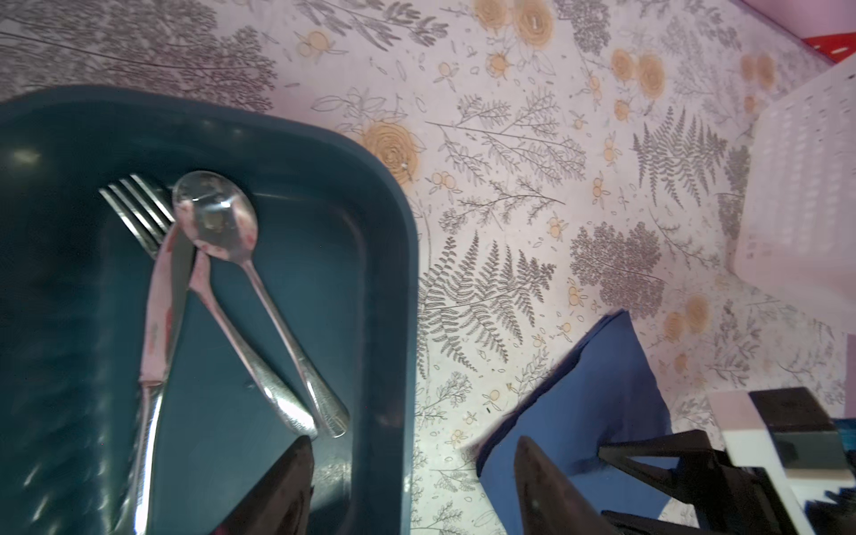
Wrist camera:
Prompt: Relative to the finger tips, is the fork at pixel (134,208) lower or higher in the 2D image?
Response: The fork at pixel (134,208) is higher in the 2D image.

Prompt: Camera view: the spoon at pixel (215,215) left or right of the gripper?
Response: Left for the spoon at pixel (215,215).

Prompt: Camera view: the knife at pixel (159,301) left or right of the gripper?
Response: Left for the knife at pixel (159,301).

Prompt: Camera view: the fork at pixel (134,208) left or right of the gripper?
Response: Left for the fork at pixel (134,208).

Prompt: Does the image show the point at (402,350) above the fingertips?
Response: Yes.

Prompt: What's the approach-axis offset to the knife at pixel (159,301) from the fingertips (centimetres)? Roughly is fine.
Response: Still 8 cm.

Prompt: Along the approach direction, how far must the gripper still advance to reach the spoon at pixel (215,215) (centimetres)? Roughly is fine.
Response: Still 10 cm.

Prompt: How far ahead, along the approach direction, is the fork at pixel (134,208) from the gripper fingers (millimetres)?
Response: Estimated 94 mm.

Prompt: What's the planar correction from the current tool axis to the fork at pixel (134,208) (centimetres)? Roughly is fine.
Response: Go 14 cm to the left and 5 cm up.

